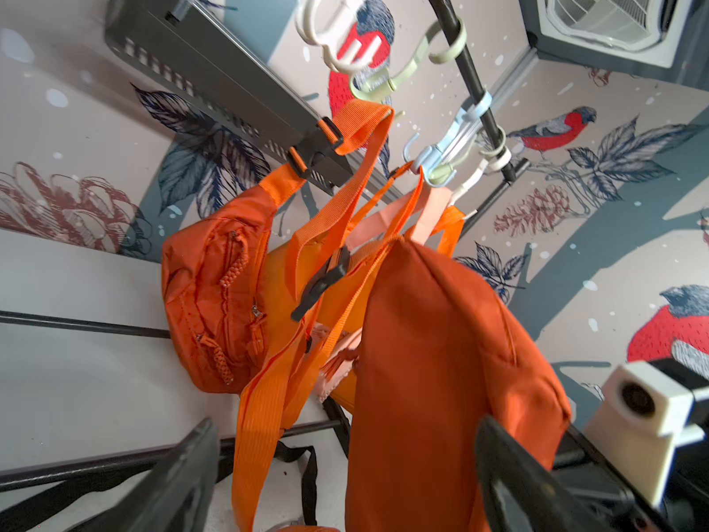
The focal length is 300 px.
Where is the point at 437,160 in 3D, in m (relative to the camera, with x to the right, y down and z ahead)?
(0.115, -0.139, 0.419)

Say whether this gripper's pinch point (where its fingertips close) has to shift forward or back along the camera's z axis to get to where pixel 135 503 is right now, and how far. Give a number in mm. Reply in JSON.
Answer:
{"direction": "back", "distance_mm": 34}

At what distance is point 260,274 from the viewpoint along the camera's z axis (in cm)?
39.3

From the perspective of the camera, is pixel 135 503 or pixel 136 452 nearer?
pixel 135 503

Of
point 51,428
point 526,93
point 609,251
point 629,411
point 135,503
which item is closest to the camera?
point 135,503

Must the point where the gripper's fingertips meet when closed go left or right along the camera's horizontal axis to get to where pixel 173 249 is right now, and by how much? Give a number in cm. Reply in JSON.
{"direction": "left", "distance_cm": 21.6}

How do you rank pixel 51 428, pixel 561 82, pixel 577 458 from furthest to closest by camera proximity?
pixel 561 82 > pixel 51 428 > pixel 577 458

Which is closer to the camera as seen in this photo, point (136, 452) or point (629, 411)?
point (629, 411)

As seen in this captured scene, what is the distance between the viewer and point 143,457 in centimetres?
34.8

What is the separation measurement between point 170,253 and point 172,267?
1.6cm

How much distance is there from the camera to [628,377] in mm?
202

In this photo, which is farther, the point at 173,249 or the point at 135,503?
the point at 173,249

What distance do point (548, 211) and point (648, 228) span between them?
17.6 centimetres

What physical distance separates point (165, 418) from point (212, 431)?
1.340 feet

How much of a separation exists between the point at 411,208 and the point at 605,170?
21.78 inches

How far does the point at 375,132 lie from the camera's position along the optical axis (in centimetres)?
33.9

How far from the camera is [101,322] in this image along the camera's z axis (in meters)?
0.439

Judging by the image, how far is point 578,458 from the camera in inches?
9.16

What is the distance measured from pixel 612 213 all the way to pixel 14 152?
1081 millimetres

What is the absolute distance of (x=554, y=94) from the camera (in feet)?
2.602

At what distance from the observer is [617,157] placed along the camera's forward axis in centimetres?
67.0

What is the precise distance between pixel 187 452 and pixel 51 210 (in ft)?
2.092

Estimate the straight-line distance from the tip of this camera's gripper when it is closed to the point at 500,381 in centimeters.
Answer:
8.9

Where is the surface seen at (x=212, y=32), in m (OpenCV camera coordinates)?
(-0.208, -0.320, 0.423)

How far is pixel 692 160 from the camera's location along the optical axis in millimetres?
596

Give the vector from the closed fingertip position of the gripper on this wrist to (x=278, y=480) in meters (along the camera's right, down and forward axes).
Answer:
(-0.112, 0.254, 0.356)

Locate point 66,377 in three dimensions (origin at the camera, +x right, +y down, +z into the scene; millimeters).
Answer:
(-356, 128, 358)
